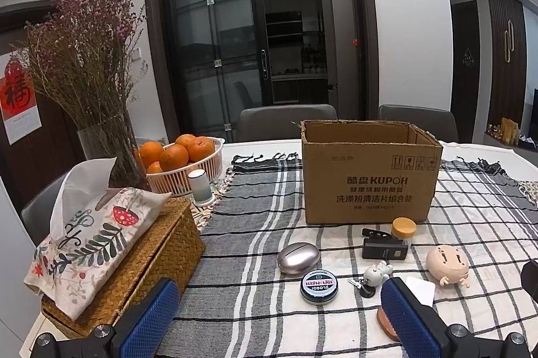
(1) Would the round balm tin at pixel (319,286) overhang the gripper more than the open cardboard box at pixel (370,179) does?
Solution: No
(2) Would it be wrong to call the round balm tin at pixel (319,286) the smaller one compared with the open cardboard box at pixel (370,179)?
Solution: No
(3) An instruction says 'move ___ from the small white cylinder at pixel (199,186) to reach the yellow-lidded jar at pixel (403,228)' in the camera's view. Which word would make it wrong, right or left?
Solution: Left
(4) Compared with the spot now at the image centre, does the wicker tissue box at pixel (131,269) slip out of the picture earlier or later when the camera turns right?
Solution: Earlier
